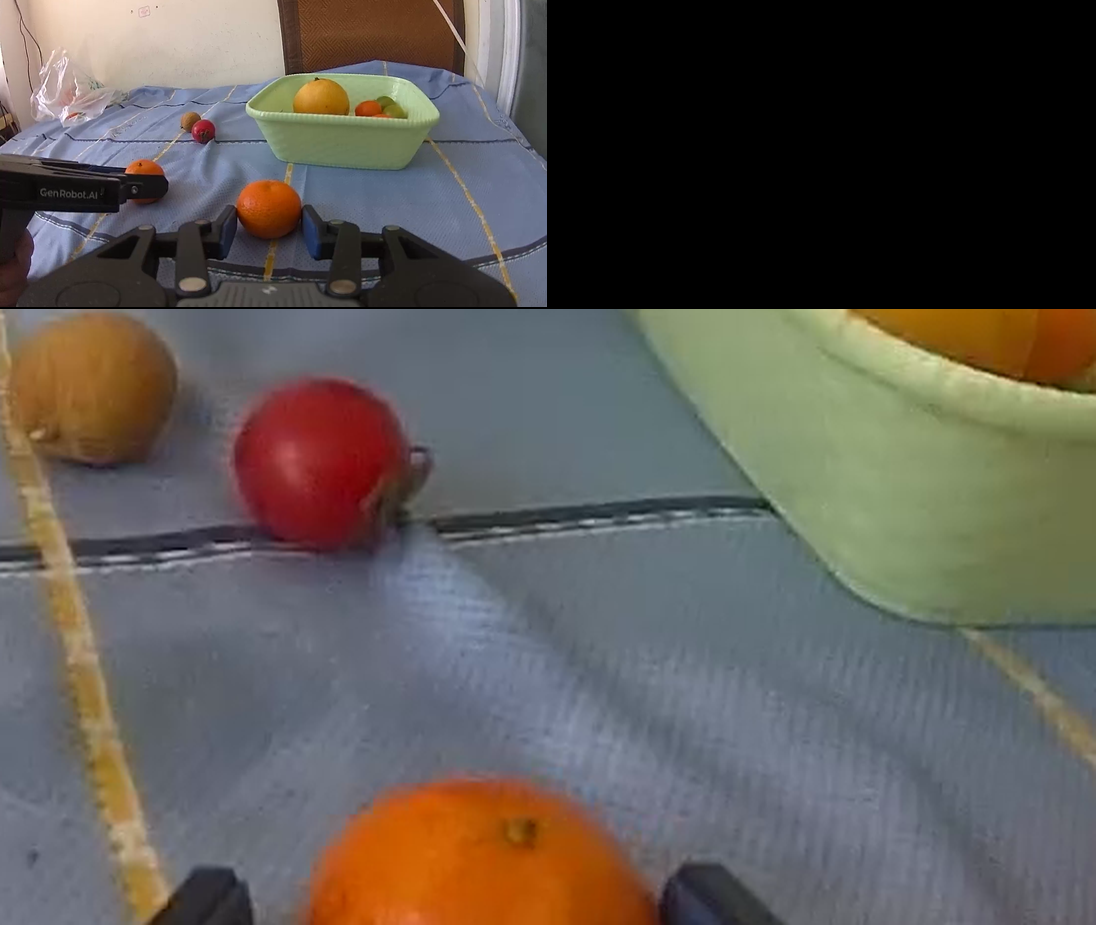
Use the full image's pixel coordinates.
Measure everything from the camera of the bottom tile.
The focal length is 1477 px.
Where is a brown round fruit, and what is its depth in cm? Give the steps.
Location: (93, 385)
Opposite edges: (6, 388), (178, 388)
Apparent size = 178 - 6 = 172 px
True size: about 3.0 cm
Depth = focal length * true size / apparent size = 1477 * 3.0 / 172 = 25.8 cm
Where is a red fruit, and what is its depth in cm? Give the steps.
Location: (320, 464)
Opposite edges: (239, 421), (405, 510)
Apparent size = sqrt((405 - 239)^2 + (510 - 421)^2) = 188 px
True size: about 3.0 cm
Depth = focal length * true size / apparent size = 1477 * 3.0 / 188 = 23.6 cm
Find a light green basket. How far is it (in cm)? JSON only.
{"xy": [1031, 516], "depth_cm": 22.7}
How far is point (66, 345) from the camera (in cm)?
24.5
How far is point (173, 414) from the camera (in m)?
0.27
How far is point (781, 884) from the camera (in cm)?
18.8
